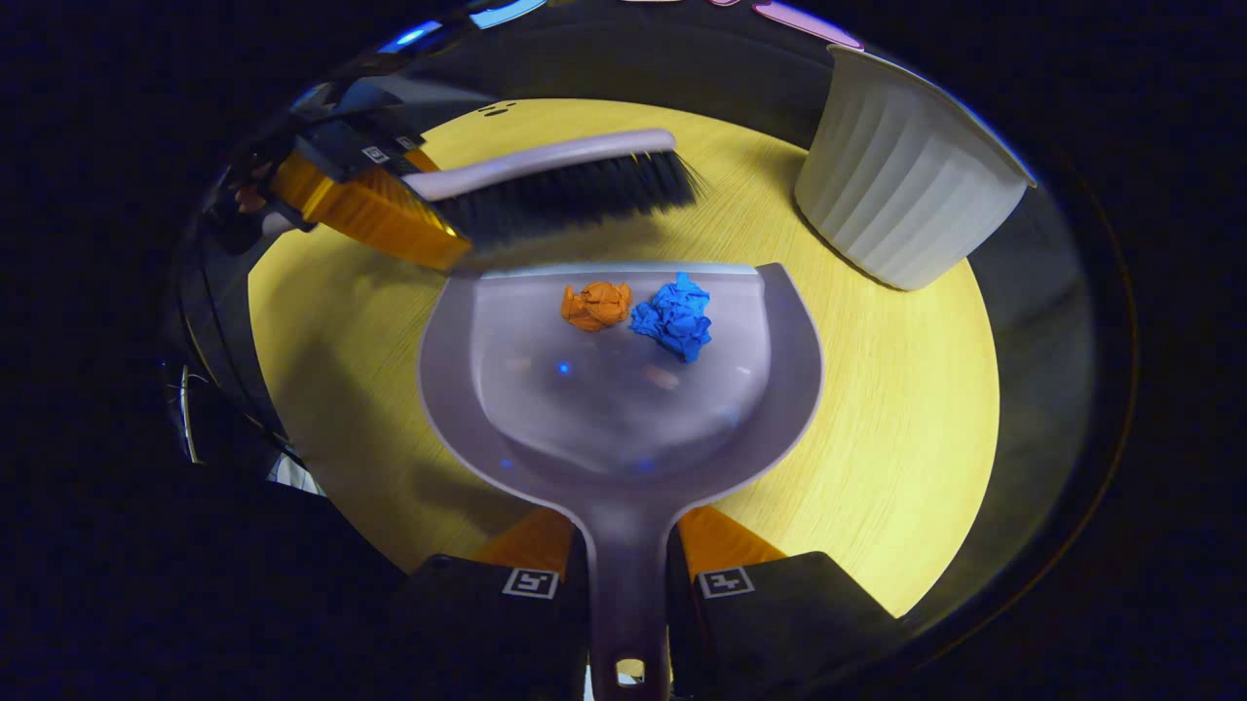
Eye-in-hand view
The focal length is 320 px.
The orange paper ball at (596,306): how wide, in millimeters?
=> About 38 millimeters across.
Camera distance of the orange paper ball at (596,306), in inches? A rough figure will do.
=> Looks like 6 inches.
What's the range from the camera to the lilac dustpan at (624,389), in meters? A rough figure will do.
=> Roughly 0.16 meters from the viewpoint.
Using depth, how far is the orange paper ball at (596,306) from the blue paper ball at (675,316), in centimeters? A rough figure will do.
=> Looks like 4 centimeters.
